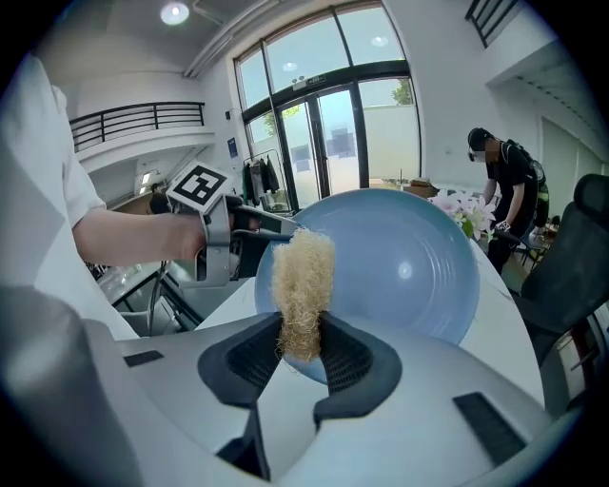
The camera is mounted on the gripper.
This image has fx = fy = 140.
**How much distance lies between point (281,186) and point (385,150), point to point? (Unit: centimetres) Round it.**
Roughly 225 cm

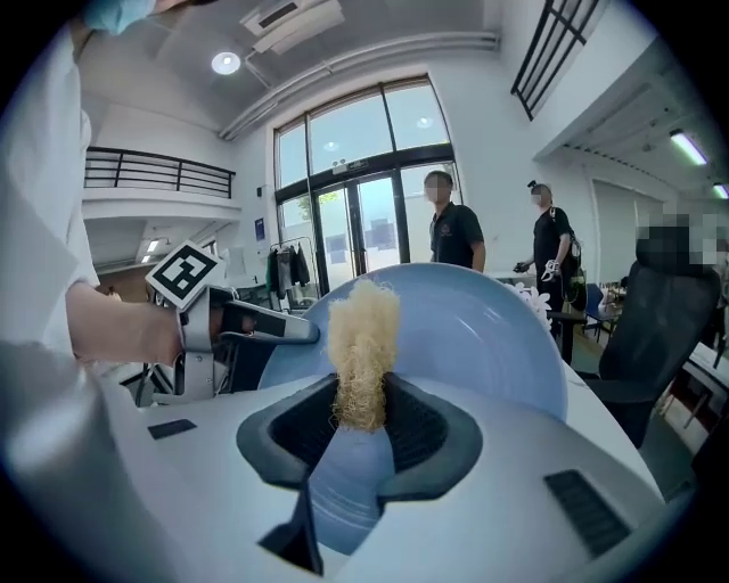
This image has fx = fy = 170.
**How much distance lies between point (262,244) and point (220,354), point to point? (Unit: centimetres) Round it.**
Roughly 385 cm

